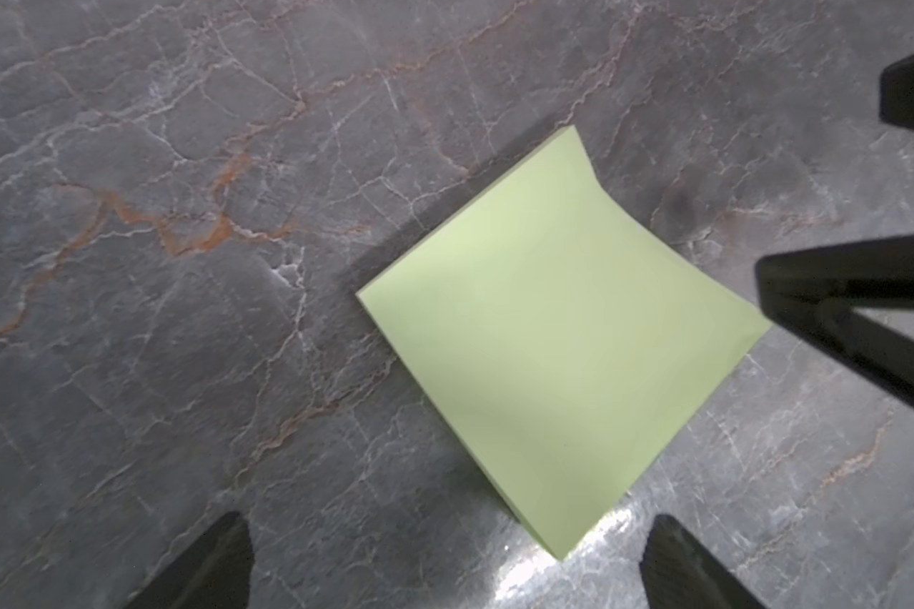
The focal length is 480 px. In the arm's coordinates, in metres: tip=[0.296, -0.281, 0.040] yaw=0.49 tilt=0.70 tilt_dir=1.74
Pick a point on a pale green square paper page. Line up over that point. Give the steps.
Pale green square paper page: pixel (560, 332)
Going straight down, the gripper lands at: (411, 502)
Error right in the picture ≈ 0.037 m
Error up in the picture ≈ 0.040 m
Picture right, in the arm's axes = (cos(yaw), sin(yaw)) = (cos(0.49), sin(0.49)) = (0.882, 0.471)
Picture up, in the arm's axes = (-sin(yaw), cos(yaw)) = (-0.471, 0.882)
Move = error right × picture right + error up × picture up = 0.037 × (0.882, 0.471) + 0.040 × (-0.471, 0.882) = (0.014, 0.053) m
Target = tip + move = (0.296, -0.281) + (0.014, 0.053) = (0.310, -0.228) m
Distance to move = √(0.014² + 0.053²) = 0.055 m
Lined up to begin with (within 0.02 m)? 0.055 ≥ 0.02, so no
